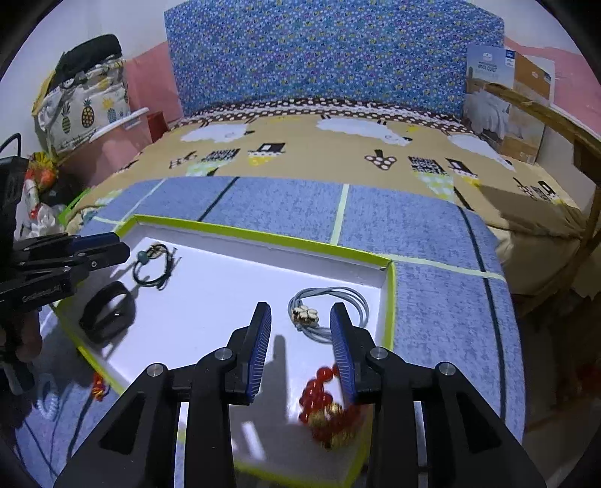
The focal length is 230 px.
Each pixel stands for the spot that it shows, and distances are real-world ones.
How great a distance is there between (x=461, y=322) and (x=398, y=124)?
0.913m

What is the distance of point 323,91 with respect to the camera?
1001 mm

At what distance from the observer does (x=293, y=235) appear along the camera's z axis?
224 mm

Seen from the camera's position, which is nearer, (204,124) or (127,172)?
(127,172)

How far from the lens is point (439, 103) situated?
88.7cm

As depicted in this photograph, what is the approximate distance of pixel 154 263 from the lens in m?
0.207

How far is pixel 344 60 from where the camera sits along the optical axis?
854 millimetres

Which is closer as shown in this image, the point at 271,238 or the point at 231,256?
the point at 271,238

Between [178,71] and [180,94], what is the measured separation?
0.163 m

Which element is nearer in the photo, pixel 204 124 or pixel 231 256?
pixel 231 256

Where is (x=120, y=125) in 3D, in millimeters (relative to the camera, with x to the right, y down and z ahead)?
(-798, -567, 683)

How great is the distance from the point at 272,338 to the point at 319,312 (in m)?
0.038

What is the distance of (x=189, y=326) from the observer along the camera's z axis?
158 mm

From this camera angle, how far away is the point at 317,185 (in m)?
0.285

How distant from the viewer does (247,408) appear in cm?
11.5

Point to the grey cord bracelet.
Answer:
(331, 304)

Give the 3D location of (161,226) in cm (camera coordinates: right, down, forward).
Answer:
(-14.8, -2.8, 21.7)

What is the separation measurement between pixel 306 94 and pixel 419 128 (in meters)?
0.624
